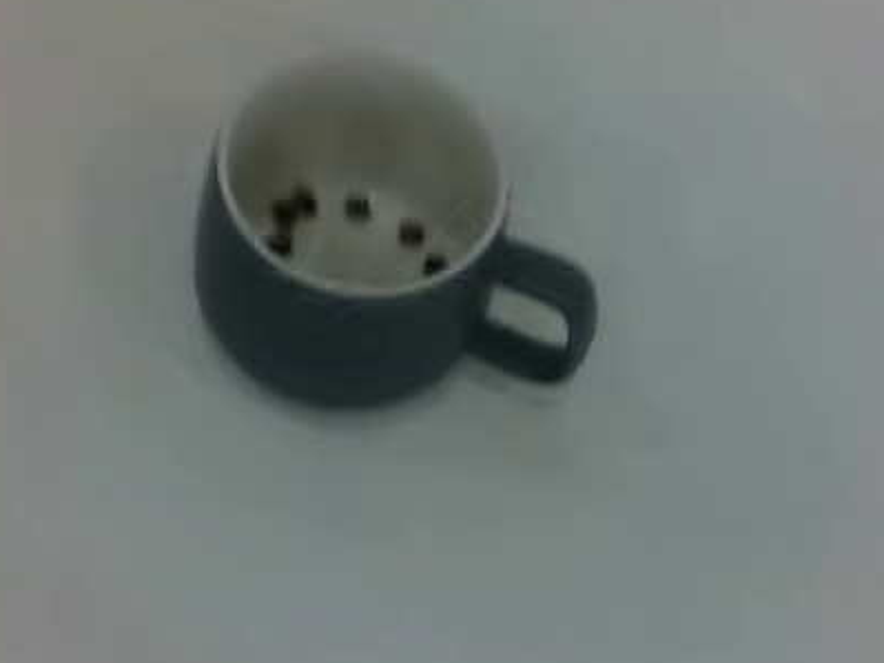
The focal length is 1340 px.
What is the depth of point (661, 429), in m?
0.462
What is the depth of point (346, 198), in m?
0.452
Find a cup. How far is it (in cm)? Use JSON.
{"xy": [344, 291], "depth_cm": 37.1}
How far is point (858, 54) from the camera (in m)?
0.530
